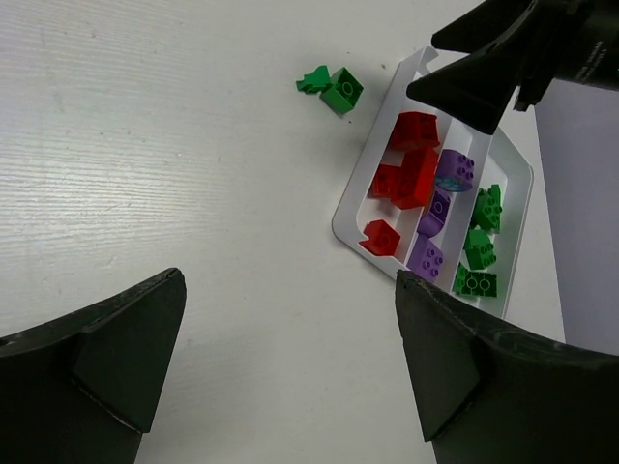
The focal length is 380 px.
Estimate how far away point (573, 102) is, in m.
0.67
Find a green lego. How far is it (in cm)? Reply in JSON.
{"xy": [342, 96], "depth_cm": 38.6}
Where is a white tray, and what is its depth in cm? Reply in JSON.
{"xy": [501, 164], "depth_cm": 56.9}
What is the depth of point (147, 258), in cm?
28.3
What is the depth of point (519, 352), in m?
0.07
